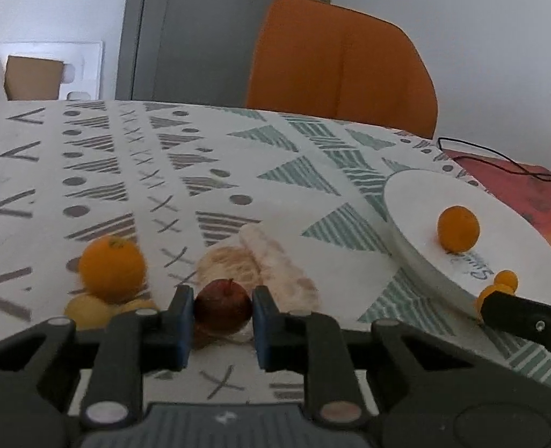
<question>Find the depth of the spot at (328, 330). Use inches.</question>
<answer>around 3.9 inches</answer>
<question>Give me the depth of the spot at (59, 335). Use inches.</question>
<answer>around 3.2 inches</answer>
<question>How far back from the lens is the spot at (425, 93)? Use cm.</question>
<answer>around 83.5 centimetres</answer>
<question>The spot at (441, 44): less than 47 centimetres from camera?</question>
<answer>no</answer>
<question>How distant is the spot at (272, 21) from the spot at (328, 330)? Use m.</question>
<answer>around 0.703 metres</answer>
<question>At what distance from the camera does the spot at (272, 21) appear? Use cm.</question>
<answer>around 67.6 centimetres</answer>
